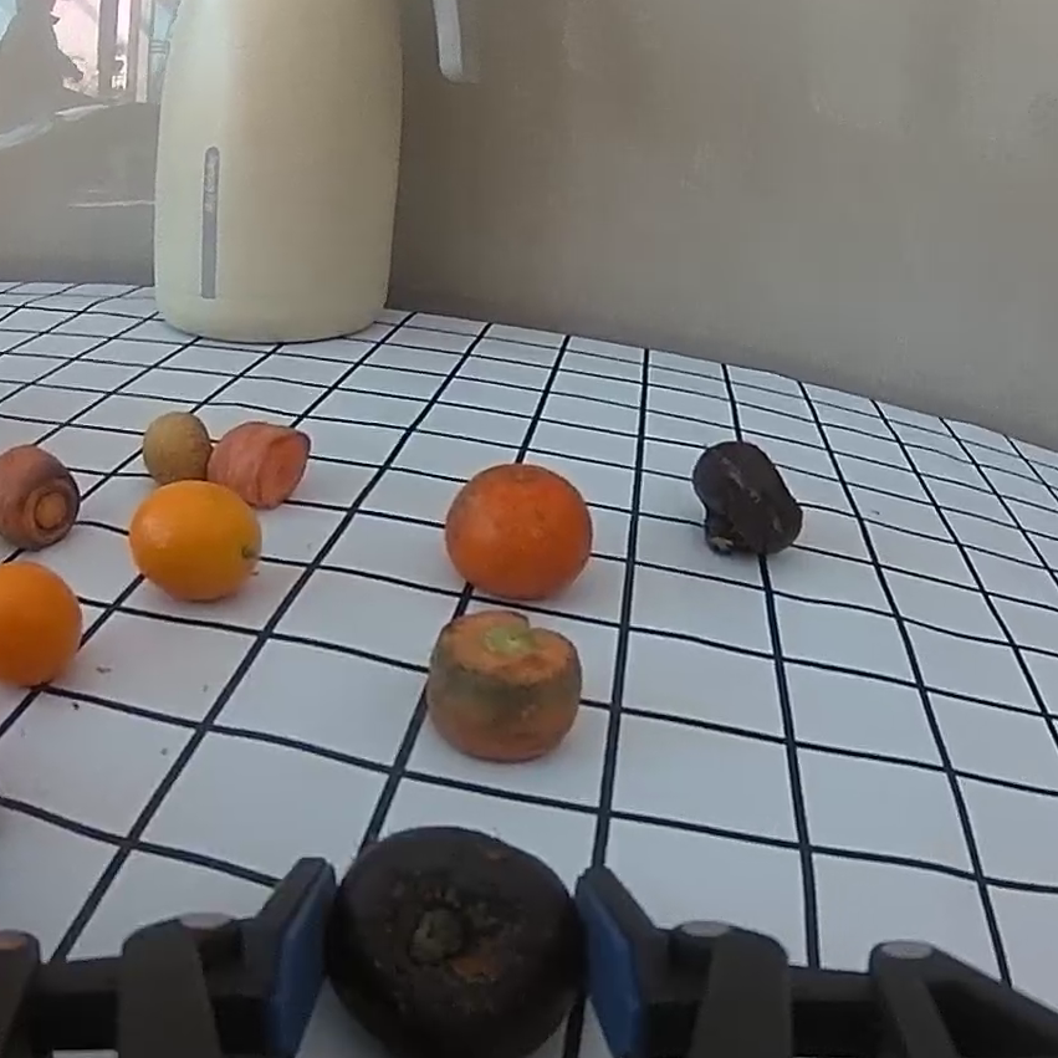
The orange located at x=194, y=535 is at a depth of 239 mm.
Width-wise, the dark wrinkled fruit located at x=456, y=950 comes in at 38 mm.
